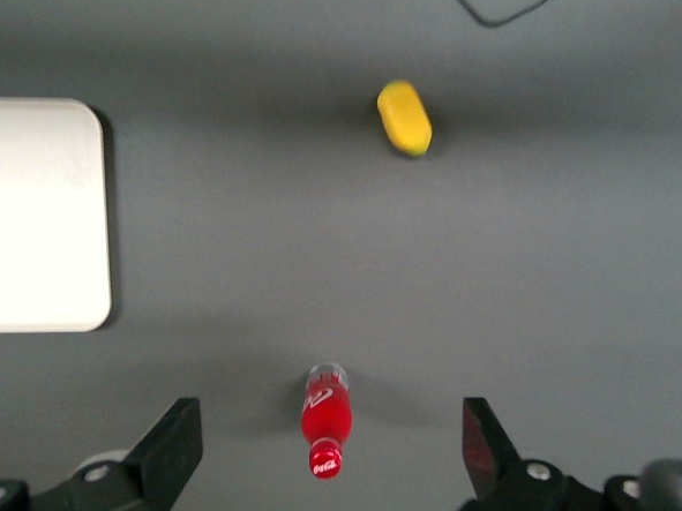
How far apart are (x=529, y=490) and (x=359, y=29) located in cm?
53.5

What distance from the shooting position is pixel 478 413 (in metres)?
0.125

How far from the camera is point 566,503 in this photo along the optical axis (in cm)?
8.7

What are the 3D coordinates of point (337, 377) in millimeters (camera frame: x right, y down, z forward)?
(-4, 142, 518)

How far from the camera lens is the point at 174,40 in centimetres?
51.4

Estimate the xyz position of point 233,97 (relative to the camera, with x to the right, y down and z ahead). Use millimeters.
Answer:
(-125, -185, 522)

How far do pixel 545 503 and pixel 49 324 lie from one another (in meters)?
0.597

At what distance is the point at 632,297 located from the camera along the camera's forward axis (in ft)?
1.842

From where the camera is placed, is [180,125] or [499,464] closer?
[499,464]

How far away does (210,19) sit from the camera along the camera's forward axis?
51.3 cm

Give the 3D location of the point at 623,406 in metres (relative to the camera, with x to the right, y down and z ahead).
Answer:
(0.376, 0.202, 0.576)

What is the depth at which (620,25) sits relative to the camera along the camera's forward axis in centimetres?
52.9

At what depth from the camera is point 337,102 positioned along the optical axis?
526mm

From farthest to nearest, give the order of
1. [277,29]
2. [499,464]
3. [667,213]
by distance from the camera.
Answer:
[667,213] > [277,29] > [499,464]

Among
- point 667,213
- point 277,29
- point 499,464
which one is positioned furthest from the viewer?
point 667,213

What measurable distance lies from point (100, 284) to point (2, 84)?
0.250 m

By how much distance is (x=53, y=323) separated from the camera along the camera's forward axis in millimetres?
537

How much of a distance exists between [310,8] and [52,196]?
373 millimetres

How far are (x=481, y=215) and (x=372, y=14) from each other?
0.273 metres

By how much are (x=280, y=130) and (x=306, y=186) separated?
2.81 inches

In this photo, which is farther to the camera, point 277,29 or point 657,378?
point 657,378

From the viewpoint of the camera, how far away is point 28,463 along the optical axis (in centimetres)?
55.5
